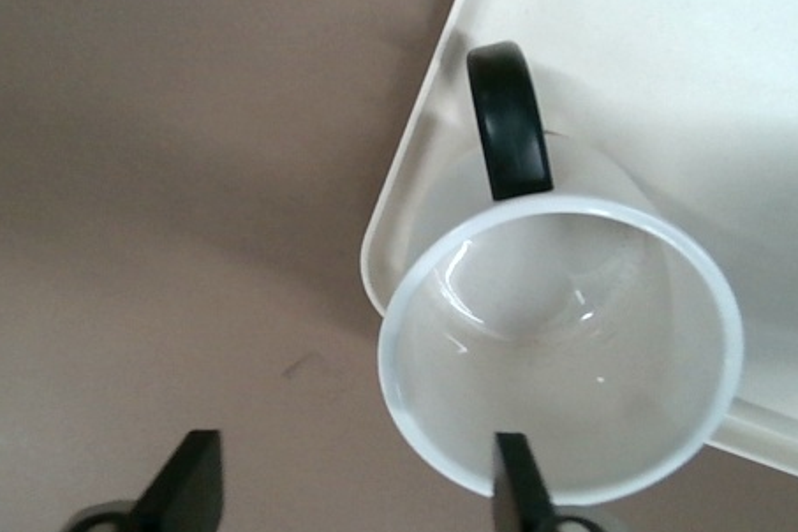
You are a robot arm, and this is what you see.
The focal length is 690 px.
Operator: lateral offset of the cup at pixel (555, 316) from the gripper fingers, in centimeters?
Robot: Right: 7.2 cm.
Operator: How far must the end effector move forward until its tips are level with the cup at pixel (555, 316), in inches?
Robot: 4.3 in.
